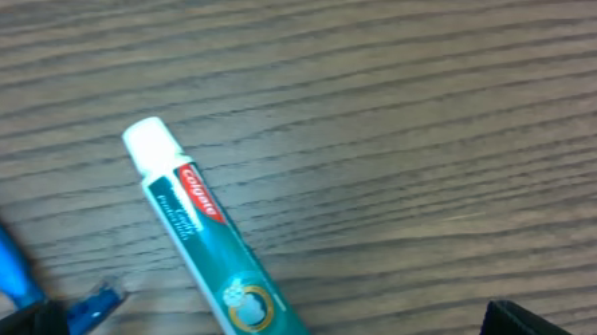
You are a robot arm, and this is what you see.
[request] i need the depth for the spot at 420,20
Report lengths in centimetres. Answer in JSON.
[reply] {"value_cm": 21.2}
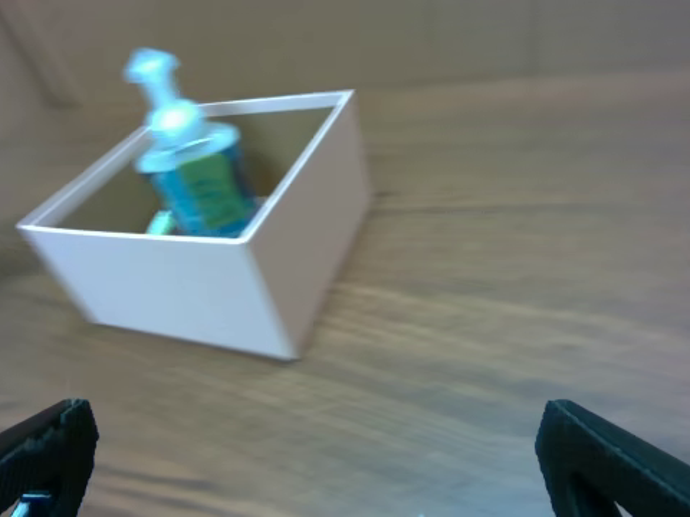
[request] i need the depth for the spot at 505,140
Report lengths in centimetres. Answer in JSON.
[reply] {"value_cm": 46.9}
